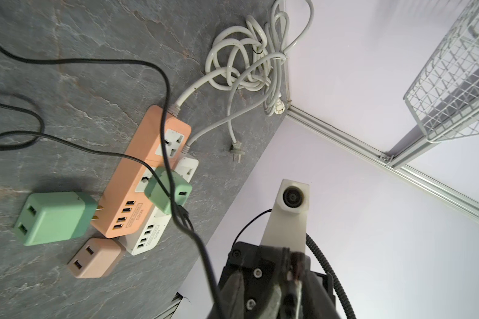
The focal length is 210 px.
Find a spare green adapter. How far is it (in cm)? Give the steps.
Location: (55, 217)
Opposite edges: (52, 192), (58, 241)
Span in pixels = sqrt((58 - 52)**2 + (241 - 192)**2) = 49 px
Actual span ~ 4.6 cm
Distance from the camera = focal length * actual span / span in pixels = 210 * 4.6 / 49 = 19.7 cm
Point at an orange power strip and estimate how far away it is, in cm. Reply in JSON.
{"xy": [125, 190], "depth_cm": 24.3}
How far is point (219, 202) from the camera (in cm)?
58.0
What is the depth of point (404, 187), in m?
0.692
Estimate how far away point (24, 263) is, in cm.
21.0
